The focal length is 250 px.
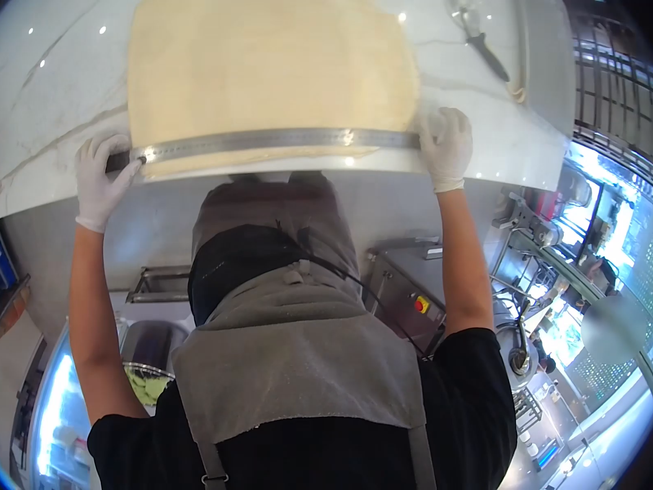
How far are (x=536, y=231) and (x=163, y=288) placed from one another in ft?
9.439

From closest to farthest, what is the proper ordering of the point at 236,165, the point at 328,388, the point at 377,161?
the point at 328,388 < the point at 236,165 < the point at 377,161

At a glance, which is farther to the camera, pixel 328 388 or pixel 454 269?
pixel 454 269

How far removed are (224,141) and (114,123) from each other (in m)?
0.191

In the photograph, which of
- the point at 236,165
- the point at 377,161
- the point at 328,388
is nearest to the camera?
the point at 328,388

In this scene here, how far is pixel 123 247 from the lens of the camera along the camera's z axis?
42.89 inches

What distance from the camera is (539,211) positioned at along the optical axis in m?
1.596

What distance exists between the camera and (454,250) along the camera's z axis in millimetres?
381

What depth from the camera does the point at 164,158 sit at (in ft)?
0.987

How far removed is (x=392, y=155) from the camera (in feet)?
1.312

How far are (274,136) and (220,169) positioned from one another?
0.096m

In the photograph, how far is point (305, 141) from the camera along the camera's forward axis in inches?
13.87

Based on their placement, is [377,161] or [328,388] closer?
[328,388]

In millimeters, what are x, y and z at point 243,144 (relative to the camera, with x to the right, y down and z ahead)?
(-120, -148, 331)

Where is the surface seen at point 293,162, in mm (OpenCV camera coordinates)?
(-50, -128, 370)

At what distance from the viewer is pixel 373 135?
0.371 m

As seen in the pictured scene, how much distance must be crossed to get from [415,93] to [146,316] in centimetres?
131.3

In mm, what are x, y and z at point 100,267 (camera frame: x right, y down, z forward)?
(-341, 36, 262)

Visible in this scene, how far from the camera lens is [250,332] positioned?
0.806 feet

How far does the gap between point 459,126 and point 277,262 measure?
0.369 meters

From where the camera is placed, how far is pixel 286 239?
42.5 centimetres

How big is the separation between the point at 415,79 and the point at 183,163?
40.0 cm
